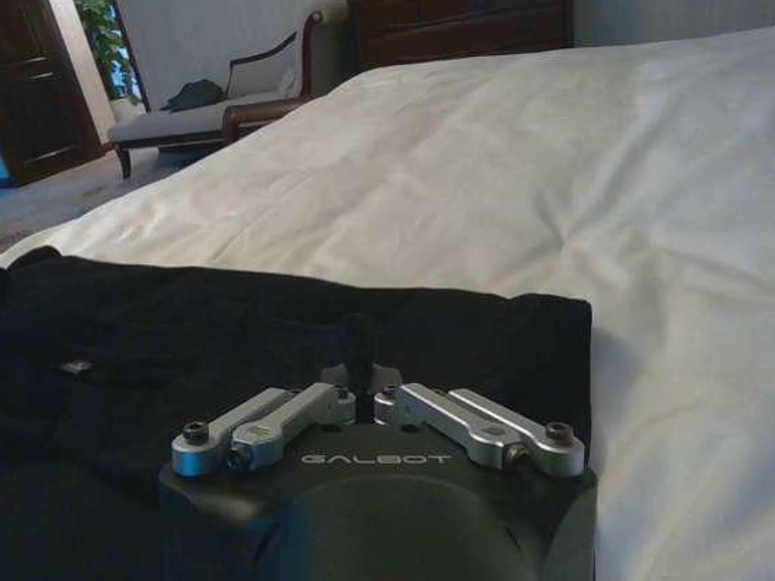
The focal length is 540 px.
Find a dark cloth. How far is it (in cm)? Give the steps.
Position in the image: (201, 93)
Edges: (167, 100), (221, 88)
Span in the image = √((221 − 167)² + (100 − 88)²) = 55 px
Real span ≈ 41.2 cm
Depth = focal length × real span / span in the image = 540 × 41.2 / 55 = 404.5 cm
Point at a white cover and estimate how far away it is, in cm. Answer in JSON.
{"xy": [606, 176], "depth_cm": 54.9}
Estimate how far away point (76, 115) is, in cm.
475.4
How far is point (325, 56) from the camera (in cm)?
308.0
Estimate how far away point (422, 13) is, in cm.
286.3
